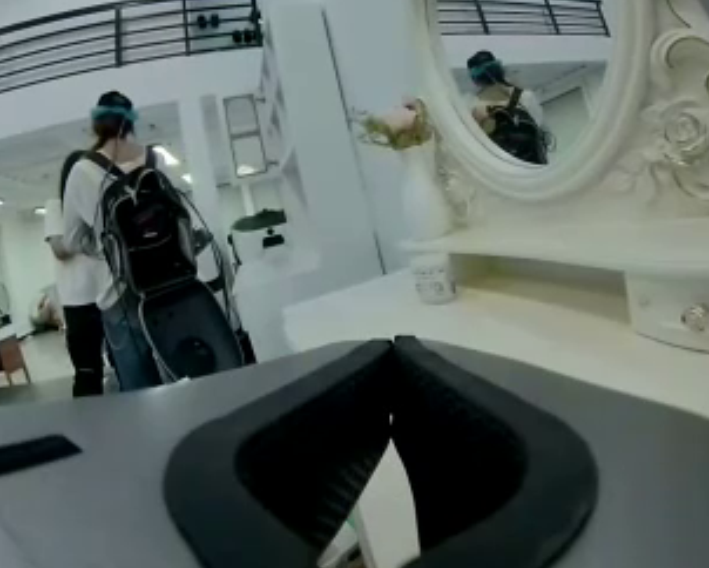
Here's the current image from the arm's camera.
Find the depth of the spot at <649, 104>.
Answer: 0.28 m
Measure how far the spot at <301, 55> and the backpack at <137, 257> are from each other.
Answer: 1.02 m
Where along the depth axis is the spot at <97, 76>, counting from the camera?
Answer: 2.60 m
